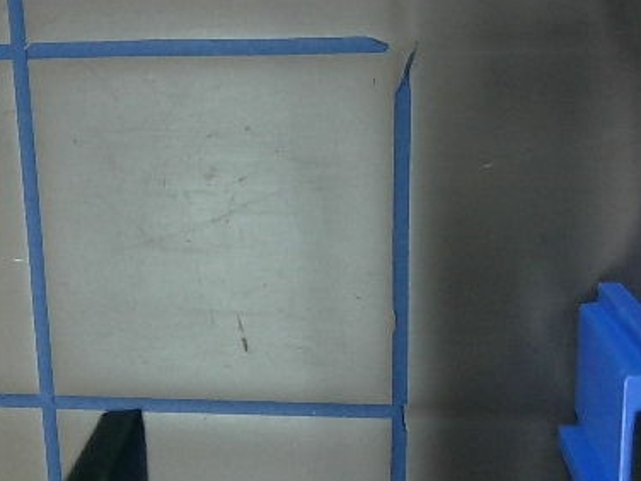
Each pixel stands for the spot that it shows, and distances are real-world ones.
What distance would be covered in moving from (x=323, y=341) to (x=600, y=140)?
21.4 cm

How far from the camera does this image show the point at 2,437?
0.562m

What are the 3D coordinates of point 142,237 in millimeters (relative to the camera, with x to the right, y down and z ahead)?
(-116, -2, 514)

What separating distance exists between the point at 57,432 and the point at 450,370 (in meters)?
0.274

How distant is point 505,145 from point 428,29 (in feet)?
0.277

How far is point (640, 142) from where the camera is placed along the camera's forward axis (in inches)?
18.51

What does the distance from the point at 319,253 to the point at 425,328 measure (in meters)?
0.083

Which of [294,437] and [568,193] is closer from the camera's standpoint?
[568,193]

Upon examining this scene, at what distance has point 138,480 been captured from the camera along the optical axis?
0.460ft

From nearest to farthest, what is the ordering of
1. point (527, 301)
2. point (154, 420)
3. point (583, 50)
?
1. point (583, 50)
2. point (527, 301)
3. point (154, 420)

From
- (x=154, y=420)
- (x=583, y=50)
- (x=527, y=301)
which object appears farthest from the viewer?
(x=154, y=420)

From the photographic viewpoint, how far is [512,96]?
0.470 metres

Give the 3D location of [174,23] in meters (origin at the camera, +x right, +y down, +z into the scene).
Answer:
(-0.090, -0.134, 0.476)

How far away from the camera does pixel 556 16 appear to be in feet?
1.494

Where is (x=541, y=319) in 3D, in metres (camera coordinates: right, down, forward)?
(0.139, 0.049, 0.505)

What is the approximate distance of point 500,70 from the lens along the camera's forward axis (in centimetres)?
46.7

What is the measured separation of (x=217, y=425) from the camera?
544 millimetres

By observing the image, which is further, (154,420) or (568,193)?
(154,420)

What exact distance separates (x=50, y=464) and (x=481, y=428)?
0.298 metres

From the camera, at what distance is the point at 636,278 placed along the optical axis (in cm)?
49.2

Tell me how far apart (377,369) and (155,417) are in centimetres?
15.5

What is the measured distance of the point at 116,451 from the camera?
129 mm
